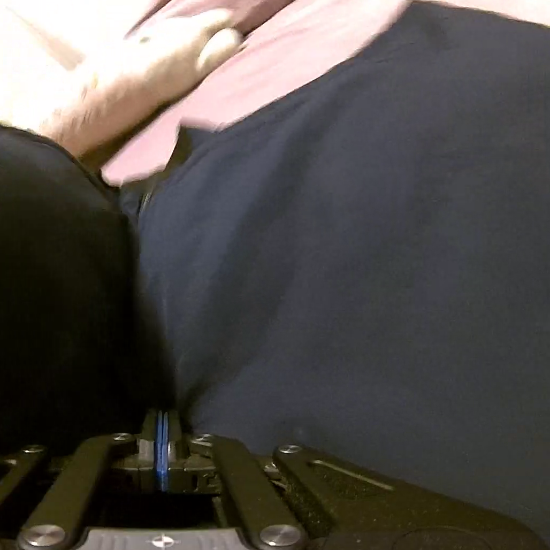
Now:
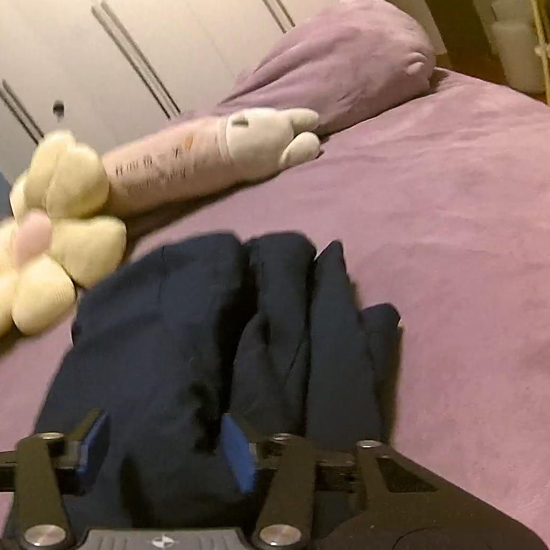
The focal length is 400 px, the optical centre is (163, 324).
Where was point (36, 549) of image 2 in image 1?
on the gripper
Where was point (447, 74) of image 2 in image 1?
out of view
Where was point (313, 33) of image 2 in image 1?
out of view
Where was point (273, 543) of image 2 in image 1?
on the gripper
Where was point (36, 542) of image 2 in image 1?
on the gripper
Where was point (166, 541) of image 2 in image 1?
on the gripper
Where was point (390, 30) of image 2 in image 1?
out of view
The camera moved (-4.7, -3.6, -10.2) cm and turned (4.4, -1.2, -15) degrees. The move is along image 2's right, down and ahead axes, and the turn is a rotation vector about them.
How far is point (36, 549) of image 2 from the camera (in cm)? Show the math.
Match in image 1: it moves with the camera, so can't triangulate
Depth ≈ 5.2 cm
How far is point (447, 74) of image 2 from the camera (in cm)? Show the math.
Match in image 1: out of view, so can't triangulate
Depth ≈ 60.8 cm
